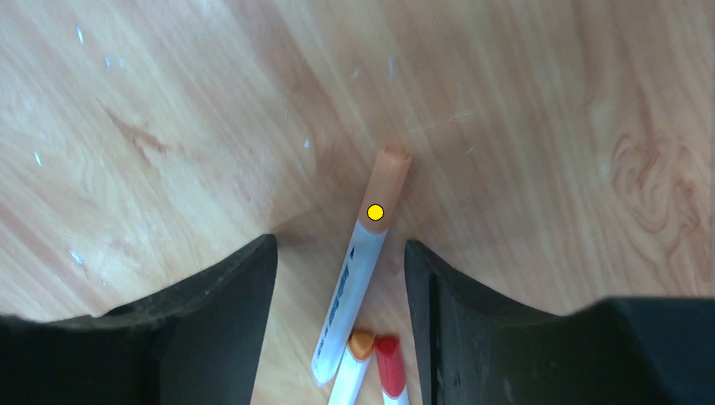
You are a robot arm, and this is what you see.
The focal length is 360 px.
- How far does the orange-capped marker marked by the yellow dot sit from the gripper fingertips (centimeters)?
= 2.2
